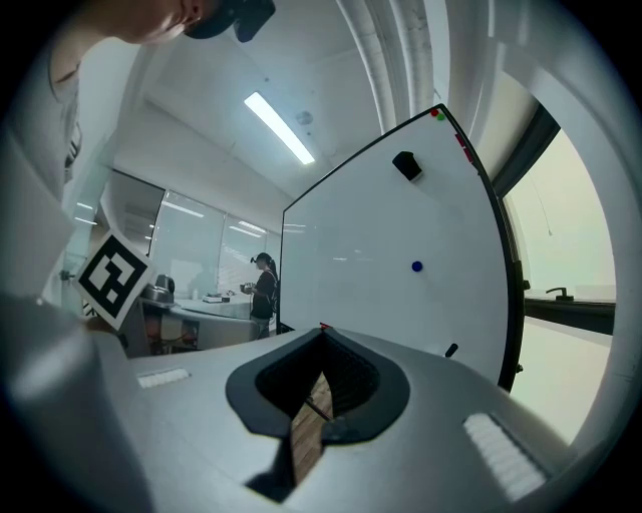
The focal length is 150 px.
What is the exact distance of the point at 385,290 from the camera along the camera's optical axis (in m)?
0.48

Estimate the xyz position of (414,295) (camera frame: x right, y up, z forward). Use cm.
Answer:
(27.1, -12.1, 40.1)

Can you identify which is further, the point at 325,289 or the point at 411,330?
the point at 325,289

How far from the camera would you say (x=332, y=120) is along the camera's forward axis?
5.732 ft

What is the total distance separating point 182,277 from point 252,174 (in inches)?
94.25

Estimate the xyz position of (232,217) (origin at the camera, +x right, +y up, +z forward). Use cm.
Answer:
(-175.3, 70.3, 263.5)

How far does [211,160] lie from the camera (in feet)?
6.83

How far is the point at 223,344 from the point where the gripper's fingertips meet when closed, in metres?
0.10

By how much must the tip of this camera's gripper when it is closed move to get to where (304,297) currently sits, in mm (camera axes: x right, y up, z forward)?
(-99, -192, 736)

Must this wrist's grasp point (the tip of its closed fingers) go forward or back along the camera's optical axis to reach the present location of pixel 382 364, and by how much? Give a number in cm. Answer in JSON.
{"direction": "back", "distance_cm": 4.9}

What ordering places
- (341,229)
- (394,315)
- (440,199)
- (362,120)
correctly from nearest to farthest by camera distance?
(440,199), (394,315), (341,229), (362,120)

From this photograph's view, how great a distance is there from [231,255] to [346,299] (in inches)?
106.25

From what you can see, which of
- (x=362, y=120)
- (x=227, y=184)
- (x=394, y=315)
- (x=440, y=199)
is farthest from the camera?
(x=227, y=184)

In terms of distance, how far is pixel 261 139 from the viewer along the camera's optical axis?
2066 millimetres

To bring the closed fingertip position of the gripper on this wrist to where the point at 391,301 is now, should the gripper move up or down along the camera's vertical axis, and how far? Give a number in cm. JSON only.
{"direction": "down", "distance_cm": 10.0}

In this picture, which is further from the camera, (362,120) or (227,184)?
(227,184)

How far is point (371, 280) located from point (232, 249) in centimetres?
282.8

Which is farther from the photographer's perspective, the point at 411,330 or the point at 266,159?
the point at 266,159

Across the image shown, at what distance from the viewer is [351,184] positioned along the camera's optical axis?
0.65 meters

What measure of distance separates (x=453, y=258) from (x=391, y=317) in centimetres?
25.9

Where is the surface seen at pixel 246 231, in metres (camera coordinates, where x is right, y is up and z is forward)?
(-1.586, 0.461, 2.922)

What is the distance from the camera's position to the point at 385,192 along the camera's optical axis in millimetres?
512

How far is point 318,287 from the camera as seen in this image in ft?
2.48

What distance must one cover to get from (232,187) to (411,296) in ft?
10.60

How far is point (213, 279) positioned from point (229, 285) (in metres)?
0.34

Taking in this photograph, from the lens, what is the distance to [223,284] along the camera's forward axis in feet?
7.87

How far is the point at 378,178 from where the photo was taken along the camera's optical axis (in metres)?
0.54
